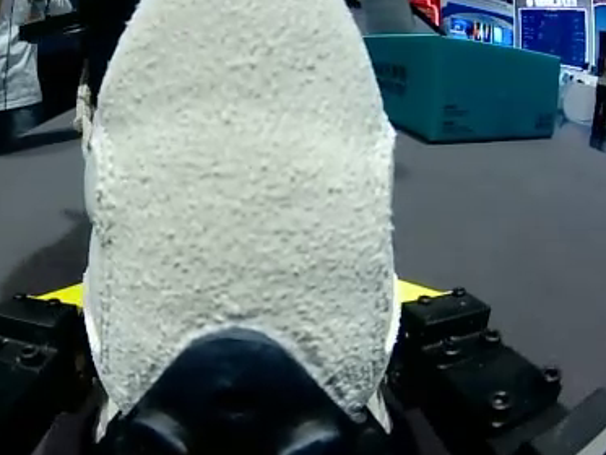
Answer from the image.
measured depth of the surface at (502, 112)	0.43 m.
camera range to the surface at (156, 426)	0.05 m.
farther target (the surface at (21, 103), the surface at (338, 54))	The surface at (21, 103).
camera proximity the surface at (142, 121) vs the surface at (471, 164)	The surface at (142, 121).
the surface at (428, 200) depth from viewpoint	0.28 m.
